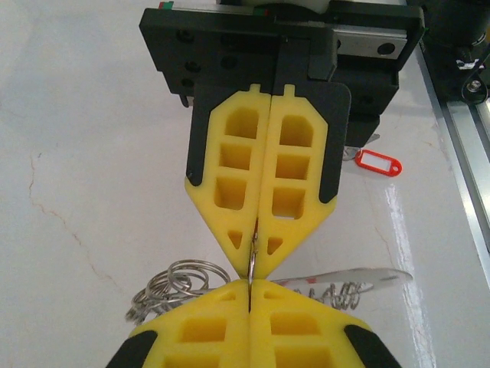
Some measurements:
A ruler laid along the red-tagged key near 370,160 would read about 0.048 m.
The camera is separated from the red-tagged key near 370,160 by 0.321 m.
